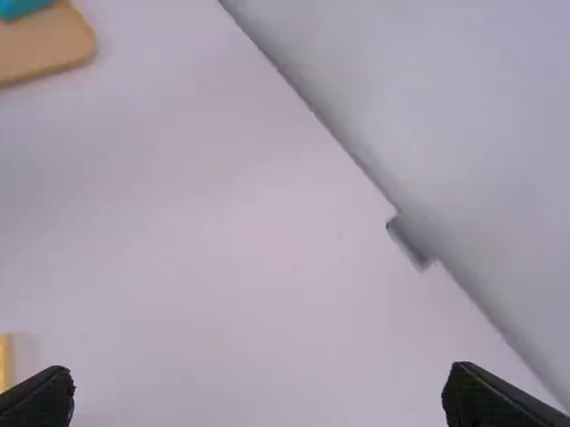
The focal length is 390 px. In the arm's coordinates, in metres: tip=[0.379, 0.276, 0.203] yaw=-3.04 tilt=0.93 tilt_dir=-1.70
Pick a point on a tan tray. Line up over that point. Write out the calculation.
Tan tray: at (39, 59)
Where the gripper would land: (172, 414)
Error right in the picture ≈ -0.164 m
Error up in the picture ≈ 0.325 m
Picture right, in the arm's axes = (cos(yaw), sin(yaw)) = (cos(-3.04), sin(-3.04)) = (-0.995, -0.101)
Picture up, in the arm's axes = (-sin(yaw), cos(yaw)) = (0.101, -0.995)
Move = error right * picture right + error up * picture up = -0.164 * (-0.995, -0.101) + 0.325 * (0.101, -0.995) = (0.196, -0.307) m
Target = tip + move = (0.379, 0.276) + (0.196, -0.307) = (0.575, -0.031) m
Distance to move = sqrt(0.196^2 + (-0.307)^2) = 0.364 m
Already lined up (within 0.02 m)? 0.364 >= 0.02, so no
